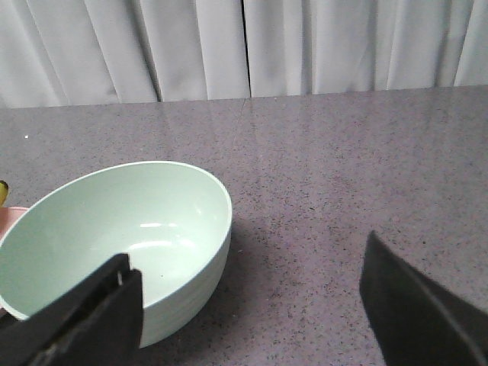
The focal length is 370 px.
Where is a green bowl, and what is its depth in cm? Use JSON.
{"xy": [115, 237], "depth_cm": 41.2}
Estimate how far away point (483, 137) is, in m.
0.563
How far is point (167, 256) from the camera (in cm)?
40.7
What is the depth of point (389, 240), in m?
0.414
